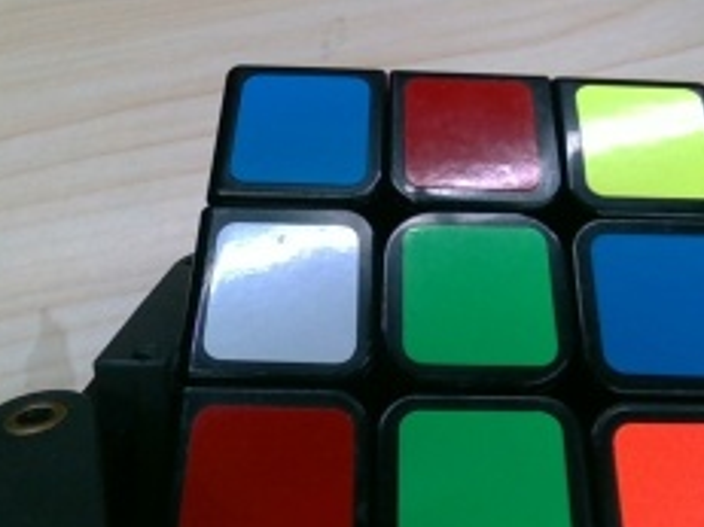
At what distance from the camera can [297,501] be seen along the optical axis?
65 millimetres

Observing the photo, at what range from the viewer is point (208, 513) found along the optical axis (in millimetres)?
65

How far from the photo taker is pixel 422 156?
0.268ft

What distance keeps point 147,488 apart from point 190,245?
3.62 inches

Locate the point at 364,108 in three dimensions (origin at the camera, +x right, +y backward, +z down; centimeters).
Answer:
(0.2, -8.5, -2.0)

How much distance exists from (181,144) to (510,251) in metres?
0.117

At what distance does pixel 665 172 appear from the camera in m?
0.080

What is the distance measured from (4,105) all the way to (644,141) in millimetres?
164

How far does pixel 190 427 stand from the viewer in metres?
0.069

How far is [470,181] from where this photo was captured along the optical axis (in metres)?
0.080

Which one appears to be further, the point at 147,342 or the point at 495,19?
the point at 495,19

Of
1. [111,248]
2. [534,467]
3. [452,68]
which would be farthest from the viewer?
[452,68]

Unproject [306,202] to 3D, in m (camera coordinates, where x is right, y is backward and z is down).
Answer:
(-0.005, -0.080, -0.007)

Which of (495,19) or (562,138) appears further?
(495,19)

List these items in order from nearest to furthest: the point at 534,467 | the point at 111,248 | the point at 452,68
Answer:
the point at 534,467 < the point at 111,248 < the point at 452,68

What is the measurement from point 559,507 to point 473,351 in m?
0.017

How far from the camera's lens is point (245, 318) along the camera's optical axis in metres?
0.074

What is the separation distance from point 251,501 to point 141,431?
0.016 metres

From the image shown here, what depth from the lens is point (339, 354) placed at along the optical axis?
72 millimetres

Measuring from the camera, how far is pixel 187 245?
0.519ft

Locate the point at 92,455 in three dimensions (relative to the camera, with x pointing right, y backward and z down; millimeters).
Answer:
(-24, -63, 18)

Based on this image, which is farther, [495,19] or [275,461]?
[495,19]
